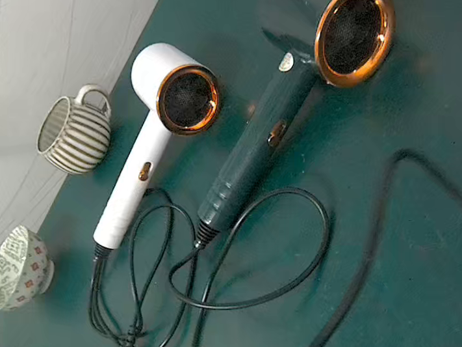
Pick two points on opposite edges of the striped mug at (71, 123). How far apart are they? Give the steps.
Physical size ≈ 10.5 cm
Edge pixels: (49, 112), (109, 143)
Size in pixels = √((109 − 49)² + (143 − 112)²) = 68 px
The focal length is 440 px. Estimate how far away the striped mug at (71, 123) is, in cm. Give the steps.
Depth = focal length × physical size ÷ size in pixels = 440 × 10.5 ÷ 68 = 67.9 cm
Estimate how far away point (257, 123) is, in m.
0.401
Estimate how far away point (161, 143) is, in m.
0.527
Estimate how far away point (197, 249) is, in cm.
43.8
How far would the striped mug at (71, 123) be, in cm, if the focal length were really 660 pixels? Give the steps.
Depth = focal length × physical size ÷ size in pixels = 660 × 10.5 ÷ 68 = 101.9 cm
